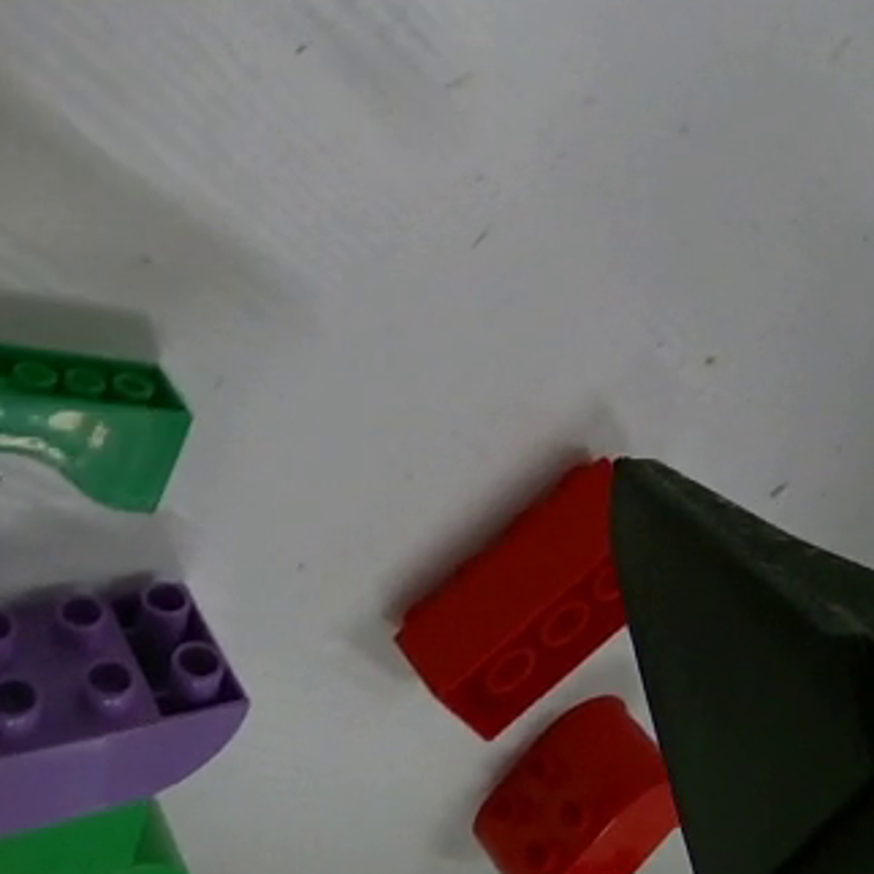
Sideways move to line up with the purple block near (77, 690), please.
A) 36 mm right B) 36 mm left
B)
